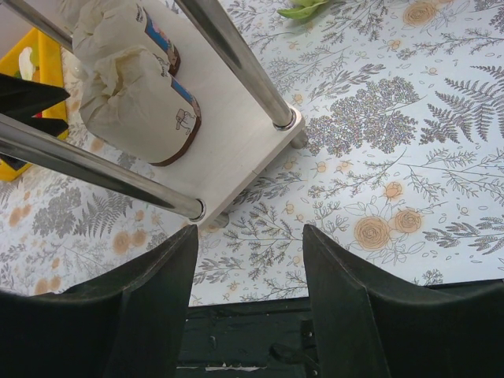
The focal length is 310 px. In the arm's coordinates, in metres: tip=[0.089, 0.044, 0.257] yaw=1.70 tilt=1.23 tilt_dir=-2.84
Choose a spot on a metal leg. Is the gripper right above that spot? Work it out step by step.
Metal leg: at (300, 141)
Spot straight below the gripper: (345, 268)
Gap right in the picture ≈ -0.043 m
Gap up in the picture ≈ 0.168 m
Picture right, in the arm's axes = (cos(yaw), sin(yaw)) = (cos(1.70), sin(1.70)) = (-0.129, 0.992)
Picture up, in the arm's axes = (-sin(yaw), cos(yaw)) = (-0.992, -0.129)
Move = gap right · picture right + gap up · picture up = -0.043 · (-0.129, 0.992) + 0.168 · (-0.992, -0.129) = (-0.161, -0.064) m
New position = tip + move = (0.089, 0.044) + (-0.161, -0.064) = (-0.072, -0.020) m
Distance to move = √((-0.161)² + (-0.064)²) = 0.173 m
Lined up (within 0.02 m)? 0.173 ≥ 0.02, so no
